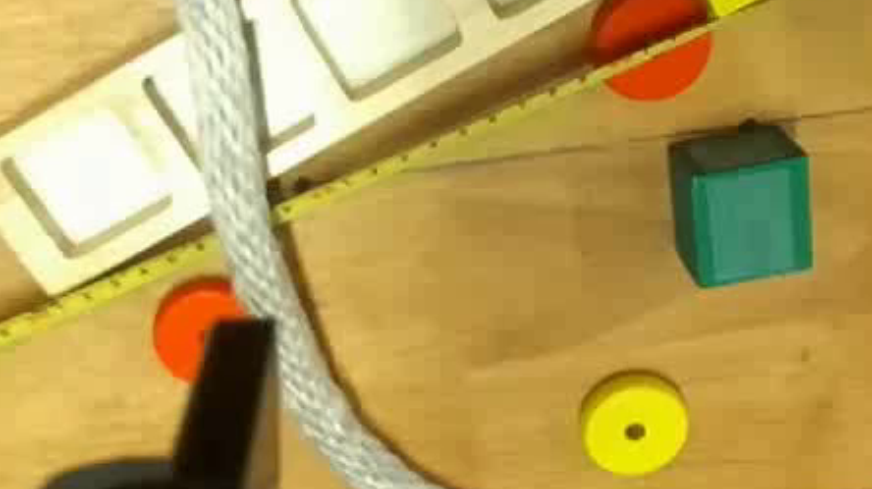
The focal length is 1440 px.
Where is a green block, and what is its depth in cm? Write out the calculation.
Pixel: (737, 169)
Edges: (734, 129), (749, 280)
Span in the image = √((749 - 734)² + (280 - 129)²) = 152 px
Physical span ≈ 4.7 cm
Depth = focal length · physical span / span in the image = 1440 · 4.7 / 152 = 44.5 cm
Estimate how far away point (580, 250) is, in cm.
47.2
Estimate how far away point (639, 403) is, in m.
0.488
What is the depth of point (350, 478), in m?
0.478
